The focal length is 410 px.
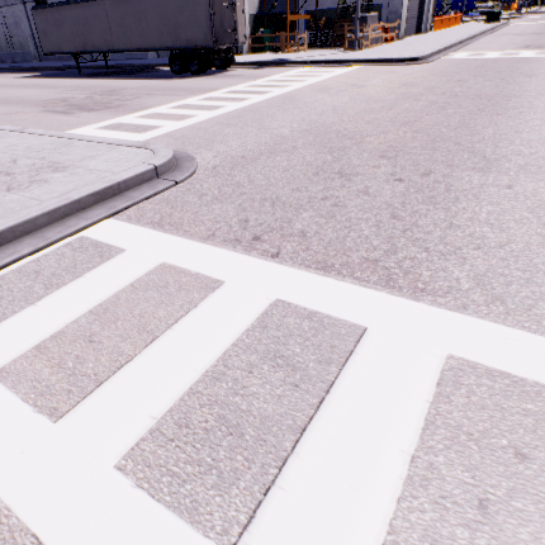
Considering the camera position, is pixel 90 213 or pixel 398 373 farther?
pixel 90 213

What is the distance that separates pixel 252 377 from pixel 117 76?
24.5 meters

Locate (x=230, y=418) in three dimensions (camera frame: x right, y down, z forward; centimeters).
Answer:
(-28, 92, 258)

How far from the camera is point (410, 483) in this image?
2235 mm

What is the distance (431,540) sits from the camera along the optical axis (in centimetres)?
201

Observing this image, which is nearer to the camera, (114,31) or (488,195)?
(488,195)

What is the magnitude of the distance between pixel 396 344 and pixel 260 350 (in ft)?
3.33

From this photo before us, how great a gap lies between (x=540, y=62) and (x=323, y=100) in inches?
408

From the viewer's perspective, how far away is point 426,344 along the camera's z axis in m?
3.13

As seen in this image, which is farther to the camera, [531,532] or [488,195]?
[488,195]

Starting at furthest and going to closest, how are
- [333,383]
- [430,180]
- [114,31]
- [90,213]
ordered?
[114,31] → [430,180] → [90,213] → [333,383]

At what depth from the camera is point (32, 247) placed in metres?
4.50

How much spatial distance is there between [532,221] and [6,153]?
28.6ft

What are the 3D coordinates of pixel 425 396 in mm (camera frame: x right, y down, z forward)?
(969, 790, 2719)

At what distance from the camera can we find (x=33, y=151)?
7.54m

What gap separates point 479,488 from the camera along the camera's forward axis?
2.21 metres

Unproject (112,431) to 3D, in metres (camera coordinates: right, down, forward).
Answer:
(-1.01, 0.99, 2.51)

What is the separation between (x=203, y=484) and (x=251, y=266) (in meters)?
2.27

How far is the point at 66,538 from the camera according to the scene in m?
1.99

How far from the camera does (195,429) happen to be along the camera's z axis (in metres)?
2.52

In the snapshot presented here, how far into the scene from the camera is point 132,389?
9.16 feet

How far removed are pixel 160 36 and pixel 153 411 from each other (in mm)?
22760

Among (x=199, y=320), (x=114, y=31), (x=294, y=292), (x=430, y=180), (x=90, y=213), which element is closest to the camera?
(x=199, y=320)
